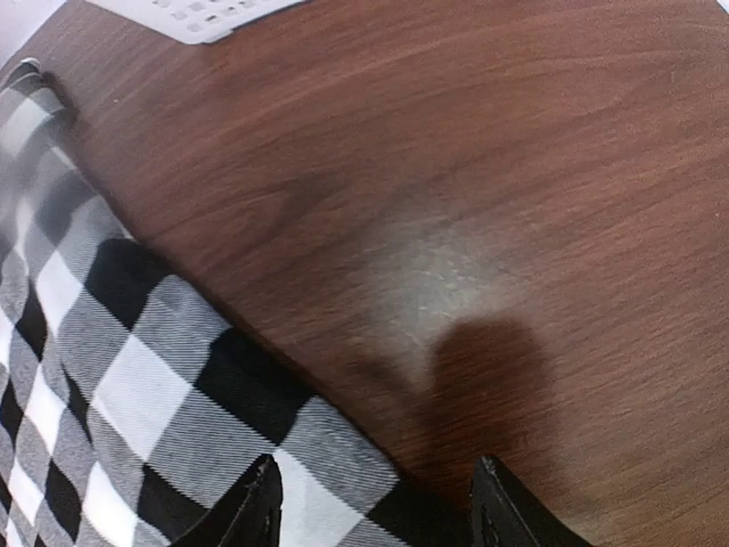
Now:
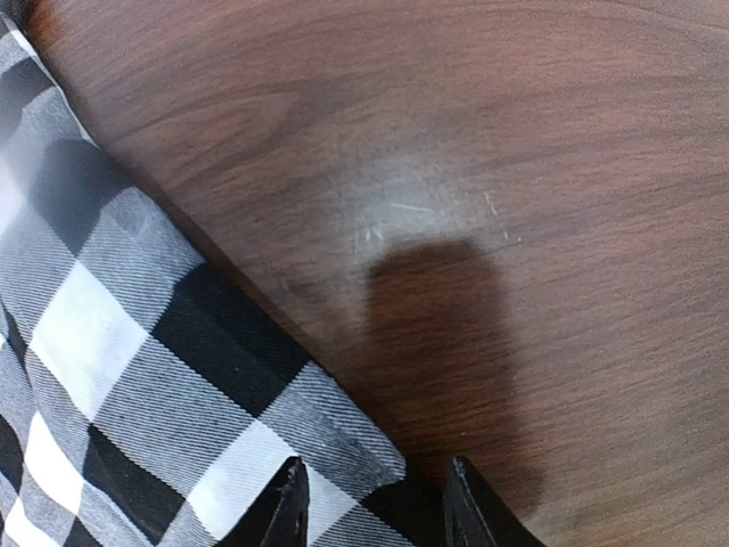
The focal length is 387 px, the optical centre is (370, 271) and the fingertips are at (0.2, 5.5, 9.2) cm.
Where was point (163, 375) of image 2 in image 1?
[204, 418]
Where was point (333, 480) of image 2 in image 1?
[340, 497]
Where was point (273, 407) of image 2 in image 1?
[291, 436]
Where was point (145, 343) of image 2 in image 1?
[189, 394]
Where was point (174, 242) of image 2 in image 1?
[208, 314]
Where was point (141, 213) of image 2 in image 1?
[181, 294]
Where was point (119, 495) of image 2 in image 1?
[168, 526]
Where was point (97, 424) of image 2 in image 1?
[150, 463]
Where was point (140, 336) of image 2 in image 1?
[185, 389]
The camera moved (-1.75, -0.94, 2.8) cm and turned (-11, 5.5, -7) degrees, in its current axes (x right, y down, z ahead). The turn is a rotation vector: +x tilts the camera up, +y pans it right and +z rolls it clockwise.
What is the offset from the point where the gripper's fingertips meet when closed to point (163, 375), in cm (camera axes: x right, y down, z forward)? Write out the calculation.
Match in image 1: (204, 418)
Lens distortion: large, but it has little effect on this depth
With the camera's turn undone = (204, 418) rotated by (11, -5.5, 7) degrees = (155, 320)
Parallax in y = 320 - 375 = -55 px
Pixels from centre = 320 - 271 = 49 px
Depth = (focal length · move down - pixels from centre · move ahead) / parallax = (387 · (-0.94) - 49 · 2.8) / (-55) = (-363.78 - 137.2) / (-55) = -500.98 / (-55) = 9.1 cm
Right of the camera ≈ -5.5 cm
Down from the camera ≈ 2.8 cm
Offset = (right, down, depth) - fingertips = (-5.5, 2.8, 9.1) - (0.2, 5.5, 9.2) = (-5.7, -2.7, -0.1) cm
Is that point where the fingertips would close? no
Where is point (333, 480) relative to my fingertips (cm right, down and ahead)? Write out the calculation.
Match in image 1: (340, 497)
Lens distortion: large, but it has little effect on this depth
With the camera's turn undone = (340, 497) rotated by (11, -5.5, 7) degrees = (285, 402)
Parallax in y = 402 - 480 = -78 px
Pixels from centre = 402 - 271 = 131 px
Depth = (focal length · move down - pixels from centre · move ahead) / parallax = (387 · (-0.94) - 131 · 2.8) / (-78) = (-363.78 - 366.8) / (-78) = -730.58 / (-78) = 9.4 cm
Right of the camera ≈ -1.0 cm
Down from the camera ≈ 5.6 cm
Offset = (right, down, depth) - fingertips = (-1.0, 5.6, 9.4) - (0.2, 5.5, 9.2) = (-1.2, 0.1, 0.2) cm
Is that point where the fingertips would close? yes
